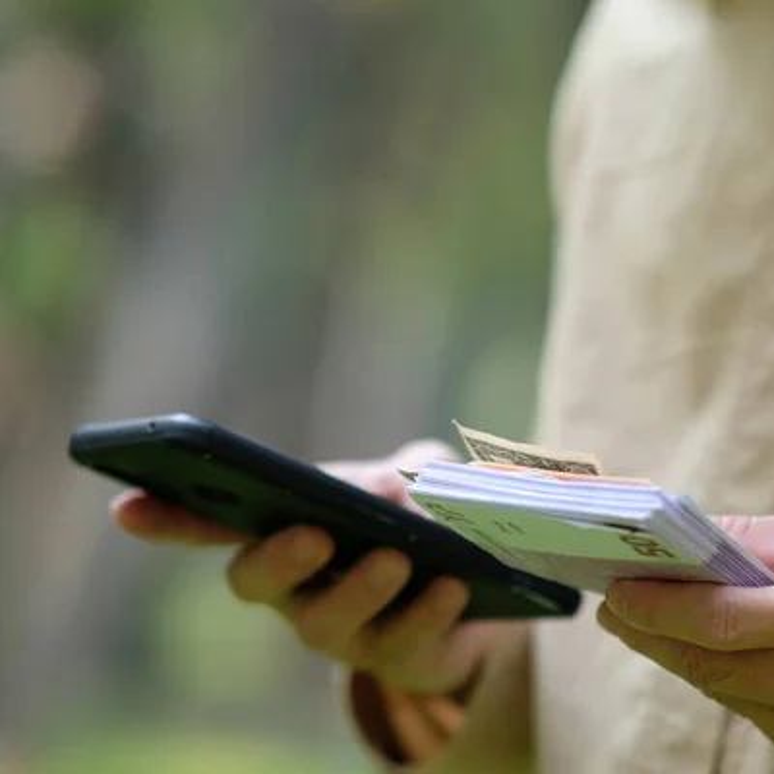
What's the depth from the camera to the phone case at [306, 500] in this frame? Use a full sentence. The z-distance from the camera to the phone case at [306, 500] is 604 millimetres.
